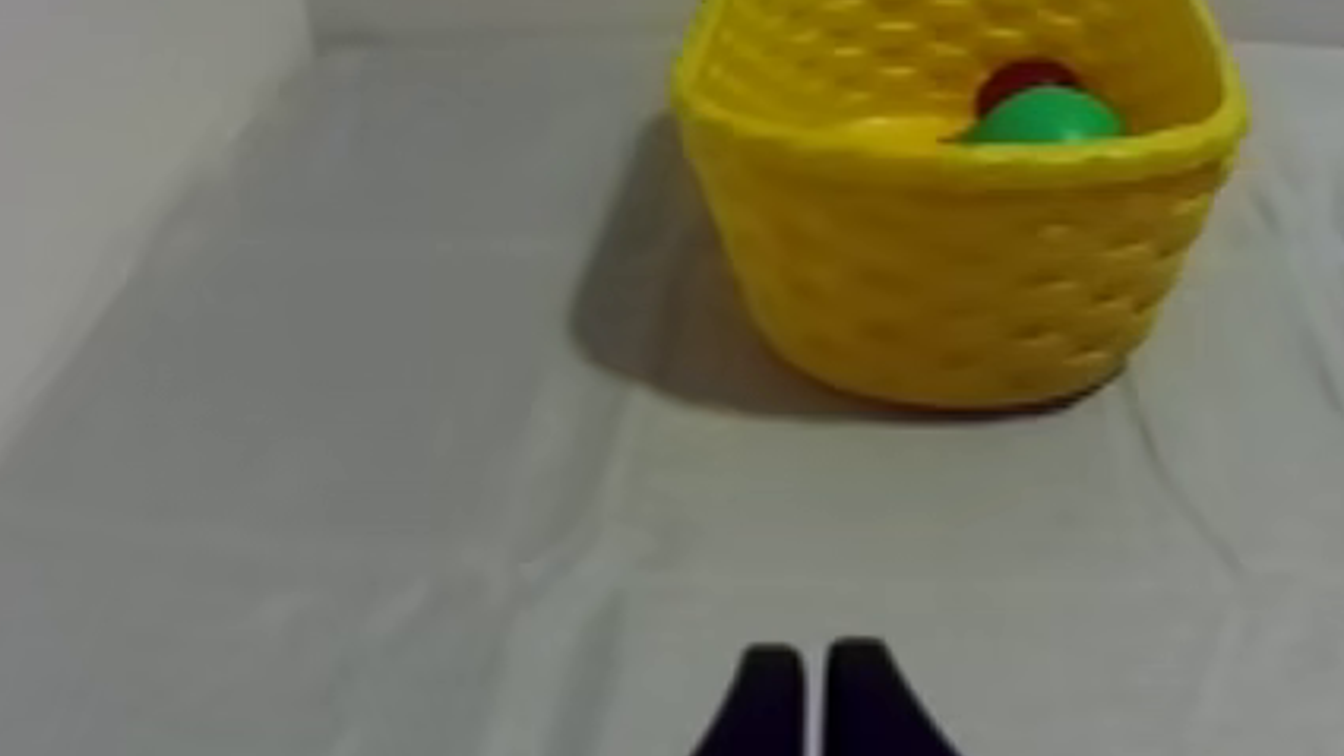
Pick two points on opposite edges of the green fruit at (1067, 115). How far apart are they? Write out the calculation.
Physical size ≈ 5.1 cm
Opposite edges: (988, 115), (1114, 115)
Size in pixels = 1114 - 988 = 126 px
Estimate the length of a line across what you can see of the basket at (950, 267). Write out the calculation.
Physical size ≈ 17.1 cm
Opposite edges: (687, 151), (1231, 151)
Size in pixels = 1231 - 687 = 544 px
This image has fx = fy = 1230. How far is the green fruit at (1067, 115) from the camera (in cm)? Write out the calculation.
Depth = focal length × physical size / size in pixels = 1230 × 5.1 / 126 = 49.8 cm
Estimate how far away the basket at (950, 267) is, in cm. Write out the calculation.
Depth = focal length × physical size / size in pixels = 1230 × 17.1 / 544 = 38.7 cm
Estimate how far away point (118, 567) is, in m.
0.391
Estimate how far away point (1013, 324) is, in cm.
39.6
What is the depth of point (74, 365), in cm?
48.1
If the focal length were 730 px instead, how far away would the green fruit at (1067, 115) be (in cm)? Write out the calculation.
Depth = focal length × physical size / size in pixels = 730 × 5.1 / 126 = 29.5 cm
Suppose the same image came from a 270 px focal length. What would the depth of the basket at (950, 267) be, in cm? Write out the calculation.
Depth = focal length × physical size / size in pixels = 270 × 17.1 / 544 = 8.5 cm
